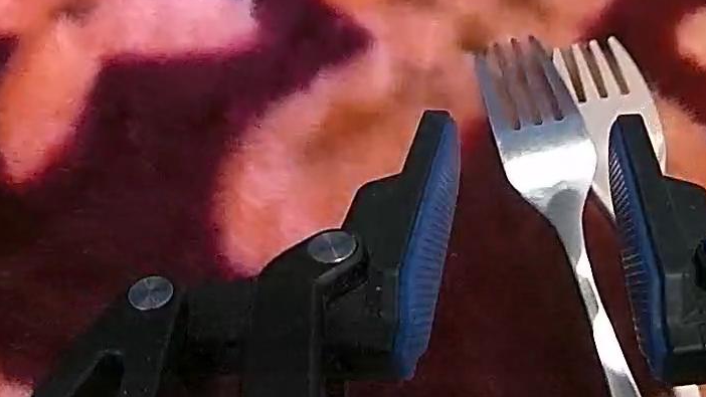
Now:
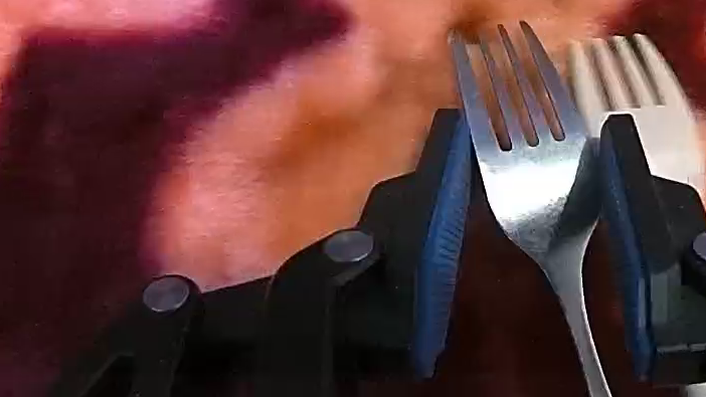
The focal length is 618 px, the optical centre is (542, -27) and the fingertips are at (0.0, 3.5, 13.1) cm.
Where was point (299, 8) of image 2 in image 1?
[328, 31]
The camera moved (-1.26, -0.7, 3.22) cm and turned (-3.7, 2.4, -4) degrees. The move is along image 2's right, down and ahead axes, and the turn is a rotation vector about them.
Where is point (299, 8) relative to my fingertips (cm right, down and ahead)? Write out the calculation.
Same point in image 1: (328, 31)
Lens distortion: small
Without the rotation = (328, 31) rotated by (3.7, -2.4, 4) degrees = (297, -25)
Parallax in y = -25 - 8 = -33 px
Pixels from centre = -25 - (-27) = 2 px
Depth = (focal length × move down - pixels from centre × move ahead) / parallax = (618 × (-0.7) - 2 × 3.22) / (-33) = (-432.6 - 6.44) / (-33) = -439.04 / (-33) = 13.3 cm
Right of the camera ≈ -5.5 cm
Down from the camera ≈ 0.8 cm
From the fingertips = (right, down, depth) - fingertips = (-5.5, 0.8, 13.3) - (0.0, 3.5, 13.1) = (-5.5, -2.7, 0.2) cm
Between the fingers? no
